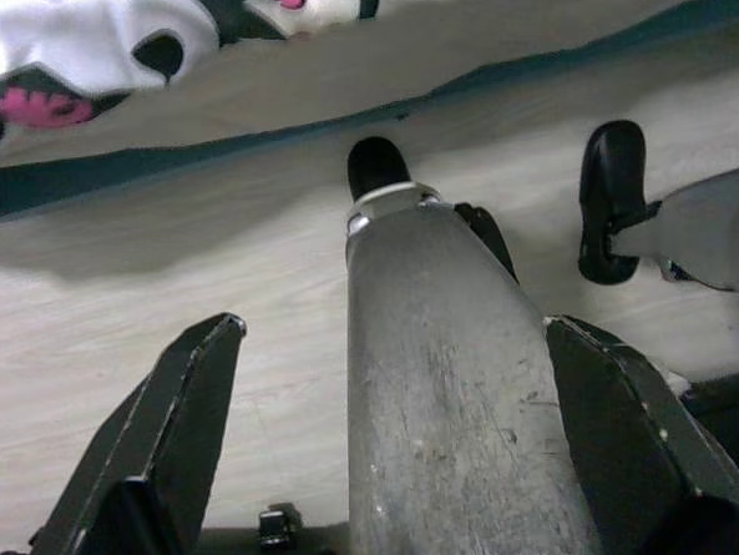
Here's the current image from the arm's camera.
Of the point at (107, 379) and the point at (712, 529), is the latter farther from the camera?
No.
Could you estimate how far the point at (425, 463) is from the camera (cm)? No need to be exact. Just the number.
12
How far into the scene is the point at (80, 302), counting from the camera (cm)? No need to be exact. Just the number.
62
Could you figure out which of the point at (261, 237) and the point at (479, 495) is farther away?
point at (261, 237)
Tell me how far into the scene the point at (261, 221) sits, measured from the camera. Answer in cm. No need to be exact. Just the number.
60
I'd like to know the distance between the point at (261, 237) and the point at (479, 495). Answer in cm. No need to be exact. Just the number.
53
